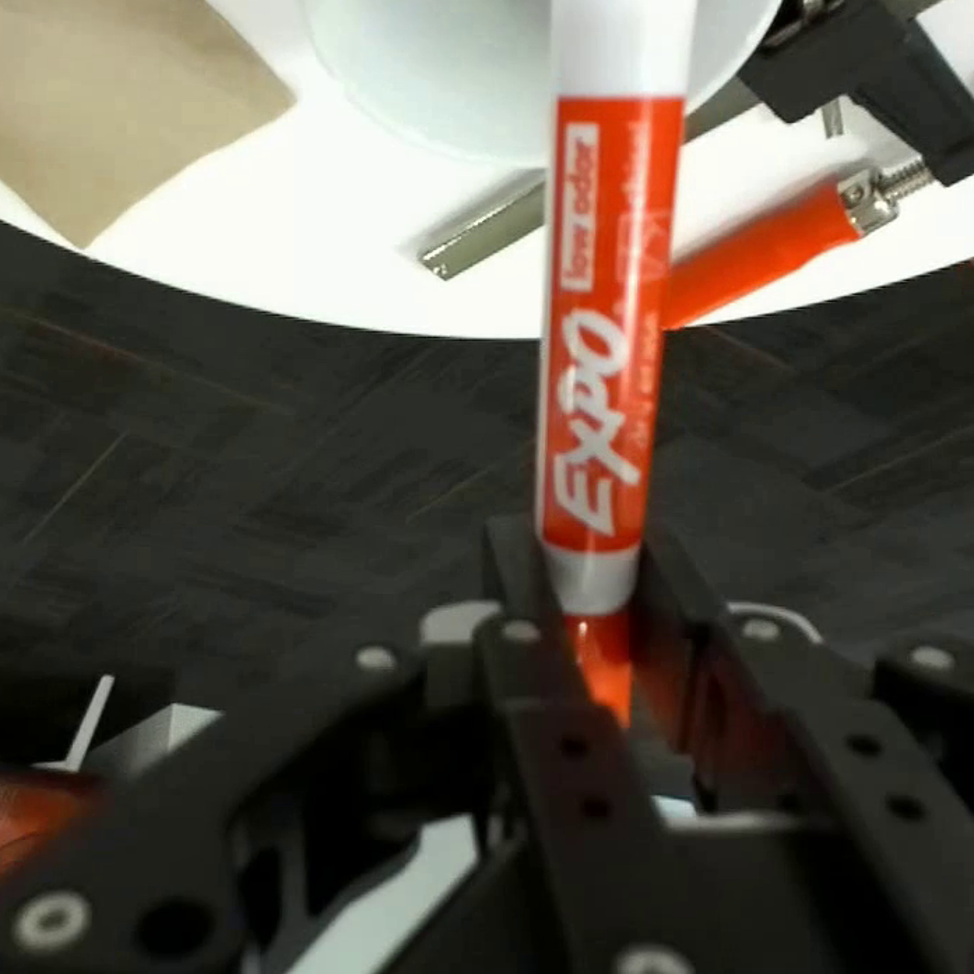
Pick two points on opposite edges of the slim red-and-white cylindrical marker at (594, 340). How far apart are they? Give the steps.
Real size ≈ 1.6 cm
Edges: (543, 338), (661, 344)
Size in pixels = √((661 - 543)² + (344 - 338)²) = 118 px
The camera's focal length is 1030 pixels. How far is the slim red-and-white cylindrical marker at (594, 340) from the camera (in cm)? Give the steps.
Distance from the camera = focal length × real size / size in pixels = 1030 × 1.6 / 118 = 14.0 cm
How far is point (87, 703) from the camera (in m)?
3.73
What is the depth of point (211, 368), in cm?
176.1
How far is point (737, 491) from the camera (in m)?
2.10
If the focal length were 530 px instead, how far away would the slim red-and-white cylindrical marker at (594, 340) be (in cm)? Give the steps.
Distance from the camera = focal length × real size / size in pixels = 530 × 1.6 / 118 = 7.2 cm
